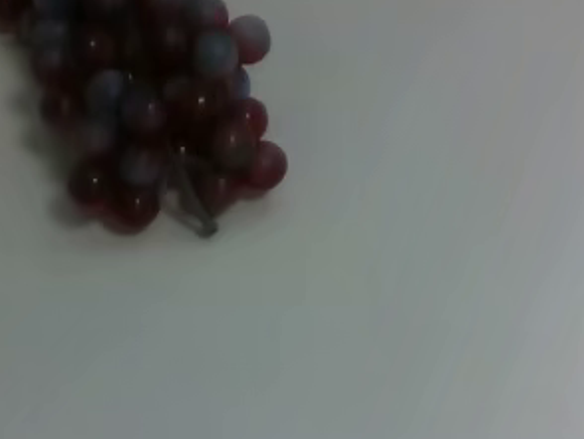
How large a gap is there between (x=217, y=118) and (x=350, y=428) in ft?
0.388

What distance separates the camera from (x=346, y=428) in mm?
402

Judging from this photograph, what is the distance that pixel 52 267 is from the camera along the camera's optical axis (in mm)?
442

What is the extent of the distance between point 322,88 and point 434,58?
48 mm

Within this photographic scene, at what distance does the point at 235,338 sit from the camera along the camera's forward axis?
0.423 metres

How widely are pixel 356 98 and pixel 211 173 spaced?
83mm

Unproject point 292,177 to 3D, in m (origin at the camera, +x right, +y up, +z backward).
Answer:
(0.000, 0.016, -0.466)

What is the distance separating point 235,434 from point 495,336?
0.097 metres

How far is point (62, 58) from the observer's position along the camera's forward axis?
0.447 meters

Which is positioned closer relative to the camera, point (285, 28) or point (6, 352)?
point (6, 352)

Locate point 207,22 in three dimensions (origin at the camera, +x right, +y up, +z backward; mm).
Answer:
(-31, 71, -446)

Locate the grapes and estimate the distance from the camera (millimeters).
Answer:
(90, 38), 446 millimeters

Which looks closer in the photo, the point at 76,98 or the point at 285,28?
the point at 76,98

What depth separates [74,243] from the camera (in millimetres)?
448

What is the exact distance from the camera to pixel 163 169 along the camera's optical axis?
43.2cm

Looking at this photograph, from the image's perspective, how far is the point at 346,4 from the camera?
520 millimetres

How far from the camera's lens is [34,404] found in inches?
16.08
